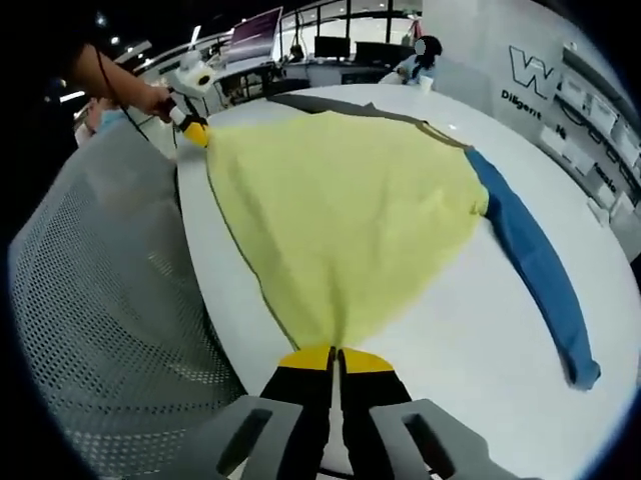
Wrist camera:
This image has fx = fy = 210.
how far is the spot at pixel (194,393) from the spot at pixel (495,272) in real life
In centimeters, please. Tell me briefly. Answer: I'd say 26.0 cm.
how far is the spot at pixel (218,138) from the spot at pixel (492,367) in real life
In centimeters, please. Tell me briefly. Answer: I'd say 44.2 cm.
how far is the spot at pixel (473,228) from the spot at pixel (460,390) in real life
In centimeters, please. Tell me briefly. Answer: I'd say 16.2 cm.
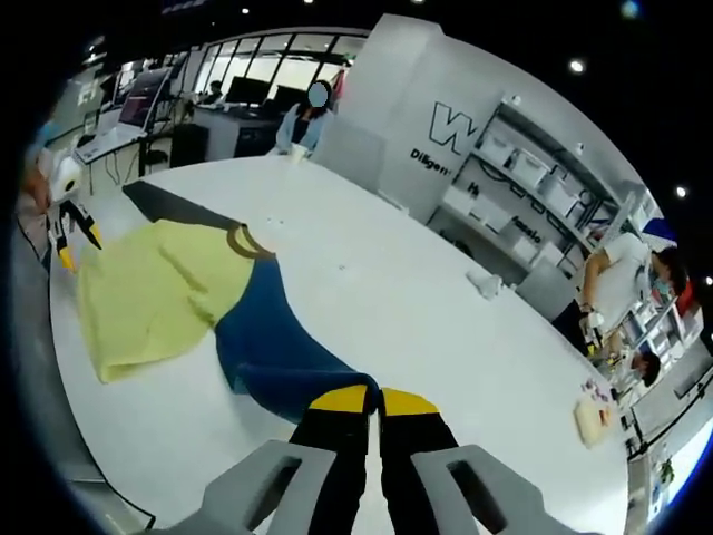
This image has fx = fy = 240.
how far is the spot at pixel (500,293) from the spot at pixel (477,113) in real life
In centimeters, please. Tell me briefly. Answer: I'd say 216.9 cm.
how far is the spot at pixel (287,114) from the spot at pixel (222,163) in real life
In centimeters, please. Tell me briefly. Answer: I'd say 142.9 cm.
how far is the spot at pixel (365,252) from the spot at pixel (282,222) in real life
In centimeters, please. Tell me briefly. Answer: I'd say 23.2 cm.
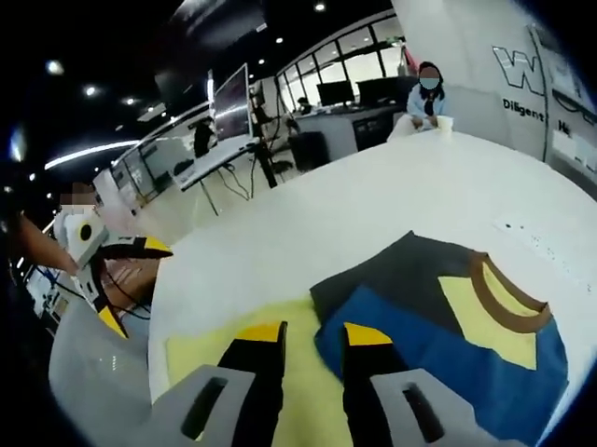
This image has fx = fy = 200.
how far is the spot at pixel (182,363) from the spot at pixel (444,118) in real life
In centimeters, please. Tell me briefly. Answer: I'd say 96.8 cm.
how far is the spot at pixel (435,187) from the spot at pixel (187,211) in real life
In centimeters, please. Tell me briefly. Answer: I'd say 359.6 cm.
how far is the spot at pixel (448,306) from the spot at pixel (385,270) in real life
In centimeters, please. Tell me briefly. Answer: I'd say 8.4 cm.
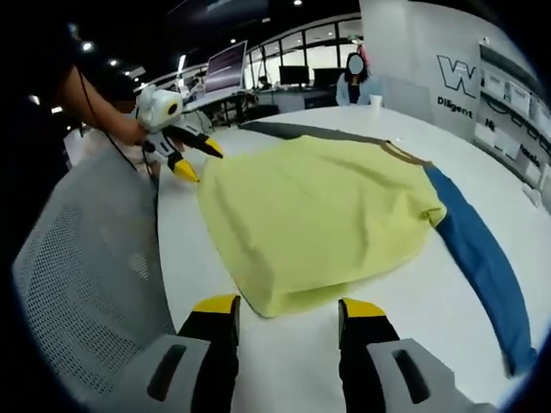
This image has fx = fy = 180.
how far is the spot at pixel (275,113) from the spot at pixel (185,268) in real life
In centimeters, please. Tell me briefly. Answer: I'd say 266.0 cm.
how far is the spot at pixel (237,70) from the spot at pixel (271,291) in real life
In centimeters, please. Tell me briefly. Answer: I'd say 80.1 cm.
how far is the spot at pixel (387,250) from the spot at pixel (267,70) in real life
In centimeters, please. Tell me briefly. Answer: I'd say 607.5 cm.
